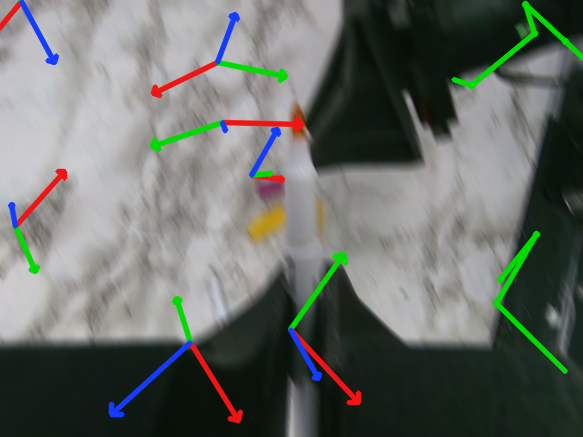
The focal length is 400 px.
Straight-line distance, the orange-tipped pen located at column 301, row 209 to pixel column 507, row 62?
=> ~0.156 m
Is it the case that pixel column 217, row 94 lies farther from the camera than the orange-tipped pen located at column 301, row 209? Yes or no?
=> yes
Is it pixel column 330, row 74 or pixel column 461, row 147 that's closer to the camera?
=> pixel column 330, row 74
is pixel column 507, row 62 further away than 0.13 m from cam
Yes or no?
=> yes
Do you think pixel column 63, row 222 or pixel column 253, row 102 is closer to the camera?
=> pixel column 63, row 222
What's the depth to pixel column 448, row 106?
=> ~0.199 m
